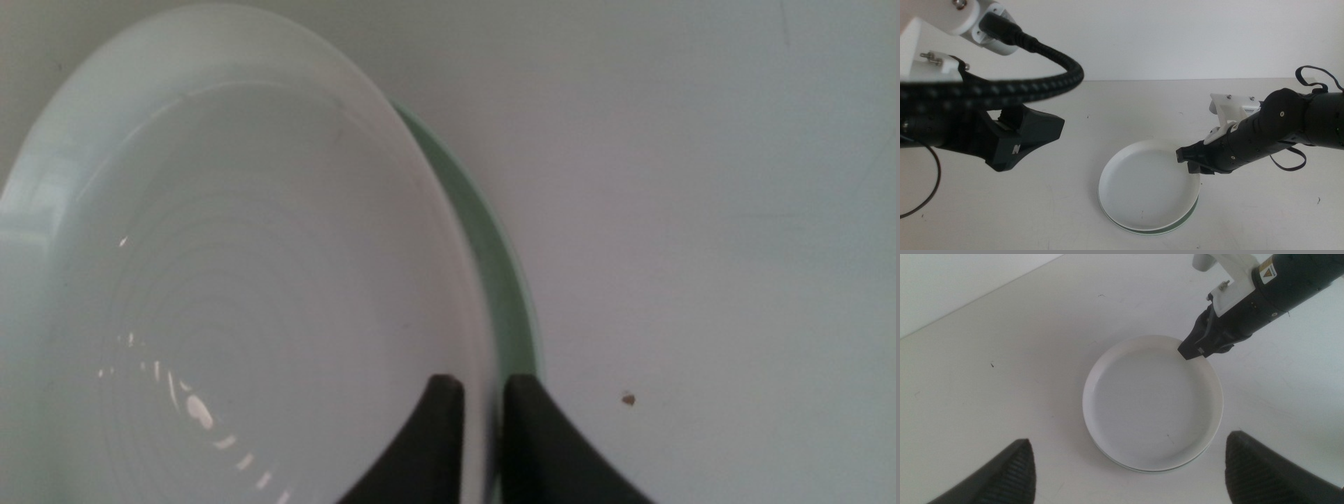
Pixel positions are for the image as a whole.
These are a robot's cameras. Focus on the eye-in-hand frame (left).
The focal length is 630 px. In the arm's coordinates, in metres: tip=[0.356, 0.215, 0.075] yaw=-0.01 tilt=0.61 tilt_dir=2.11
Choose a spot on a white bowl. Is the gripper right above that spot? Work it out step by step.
White bowl: at (210, 267)
Where the gripper would land: (542, 399)
Gap right in the picture ≈ -0.097 m
Gap up in the picture ≈ 0.037 m
Picture right, in the arm's axes = (cos(yaw), sin(yaw)) = (cos(-0.01), sin(-0.01)) = (1.000, -0.010)
Picture up, in the arm's axes = (-sin(yaw), cos(yaw)) = (0.010, 1.000)
Move = gap right · picture right + gap up · picture up = -0.097 · (1.000, -0.010) + 0.037 · (0.010, 1.000) = (-0.097, 0.038) m
Target = tip + move = (0.356, 0.215) + (-0.097, 0.038) = (0.259, 0.253) m
Distance to move = √((-0.097)² + 0.038²) = 0.104 m
Lined up (within 0.02 m)? 0.104 ≥ 0.02, so no
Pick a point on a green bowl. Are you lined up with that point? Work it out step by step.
Green bowl: at (493, 267)
Where the gripper would land: (542, 399)
Gap right in the picture ≈ -0.013 m
Gap up in the picture ≈ 0.036 m
Picture right, in the arm's axes = (cos(yaw), sin(yaw)) = (cos(-0.01), sin(-0.01)) = (1.000, -0.010)
Picture up, in the arm's axes = (-sin(yaw), cos(yaw)) = (0.010, 1.000)
Move = gap right · picture right + gap up · picture up = -0.013 · (1.000, -0.010) + 0.036 · (0.010, 1.000) = (-0.013, 0.036) m
Target = tip + move = (0.356, 0.215) + (-0.013, 0.036) = (0.343, 0.251) m
Distance to move = √((-0.013)² + 0.036²) = 0.038 m
Lined up (within 0.02 m)? 0.038 ≥ 0.02, so no
